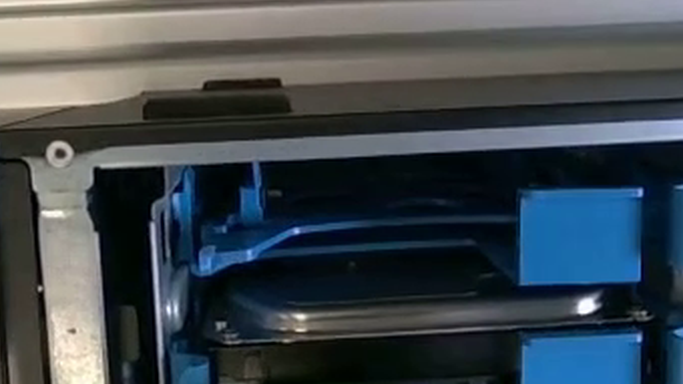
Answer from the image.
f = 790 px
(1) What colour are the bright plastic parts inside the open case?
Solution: Blue
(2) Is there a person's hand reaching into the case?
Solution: No
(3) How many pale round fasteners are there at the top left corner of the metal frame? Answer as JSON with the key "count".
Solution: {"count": 1}
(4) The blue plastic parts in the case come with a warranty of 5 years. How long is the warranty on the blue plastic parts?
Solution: The warranty on the blue plastic parts is 5 years.
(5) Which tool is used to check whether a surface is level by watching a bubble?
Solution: A spirit level
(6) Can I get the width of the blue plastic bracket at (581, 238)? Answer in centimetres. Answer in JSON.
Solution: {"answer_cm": 2.6}
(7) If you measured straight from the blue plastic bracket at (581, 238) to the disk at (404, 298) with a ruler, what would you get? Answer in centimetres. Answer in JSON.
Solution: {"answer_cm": 4.0}
